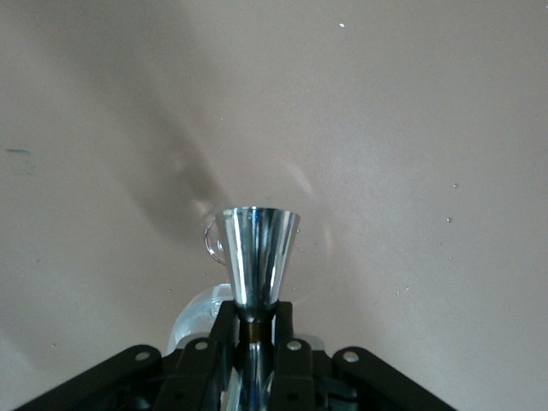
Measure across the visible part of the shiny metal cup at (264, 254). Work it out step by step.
Physical size ≈ 4.5 cm
Opposite edges: (255, 207), (275, 305)
Apparent size = sqrt((275 - 255)^2 + (305 - 207)^2) = 100 px
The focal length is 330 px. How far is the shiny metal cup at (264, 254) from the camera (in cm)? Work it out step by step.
Distance = focal length * physical size / apparent size = 330 * 4.5 / 100 = 14.8 cm
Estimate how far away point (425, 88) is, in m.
0.293
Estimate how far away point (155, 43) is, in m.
0.268
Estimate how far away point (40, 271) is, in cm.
35.6
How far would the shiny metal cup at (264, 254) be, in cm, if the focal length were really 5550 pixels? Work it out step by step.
Distance = focal length * physical size / apparent size = 5550 * 4.5 / 100 = 249.8 cm
